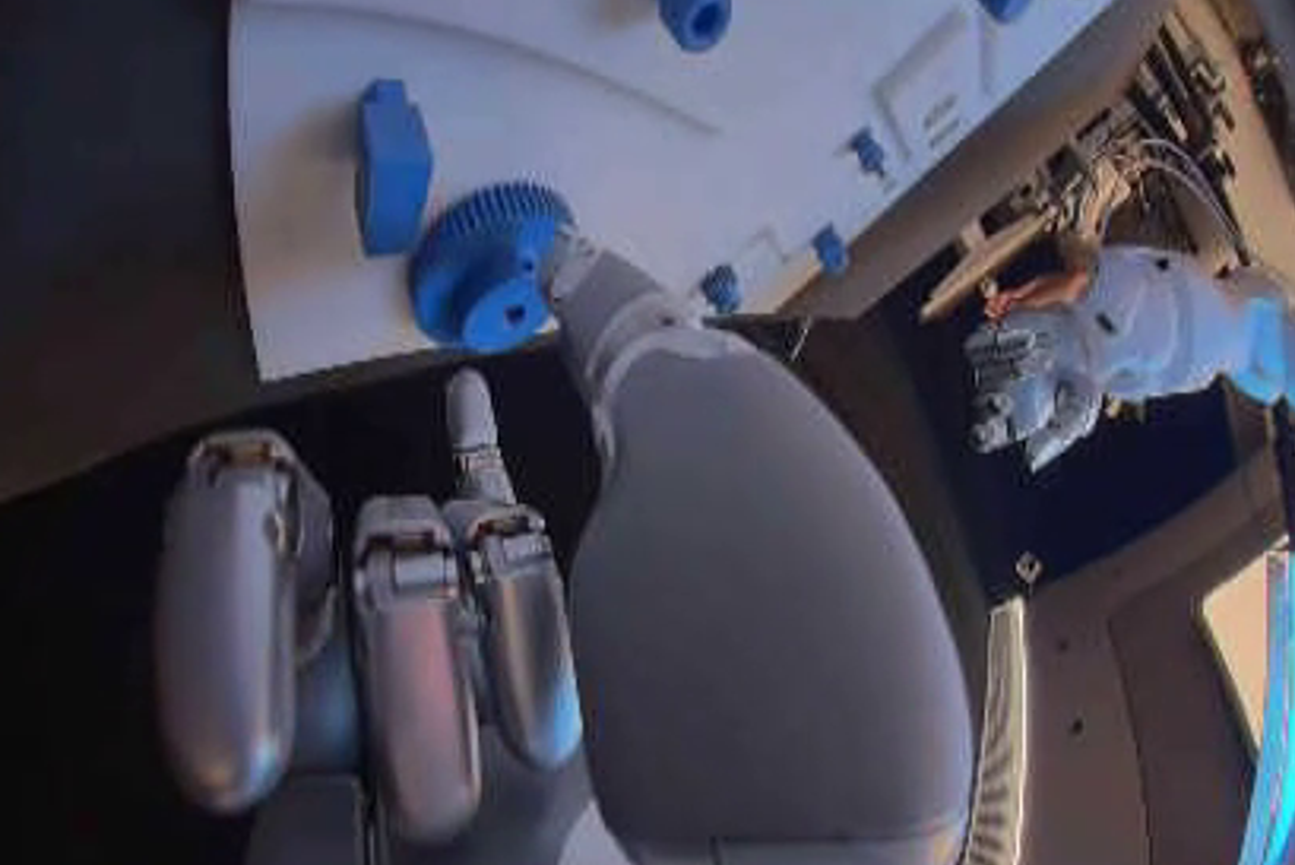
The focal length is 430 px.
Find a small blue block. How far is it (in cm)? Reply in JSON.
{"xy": [387, 169], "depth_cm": 6.5}
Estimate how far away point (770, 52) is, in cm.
9.7
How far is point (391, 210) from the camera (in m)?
0.07
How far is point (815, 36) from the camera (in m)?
0.10
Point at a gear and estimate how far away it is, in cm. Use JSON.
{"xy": [495, 264], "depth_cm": 12.0}
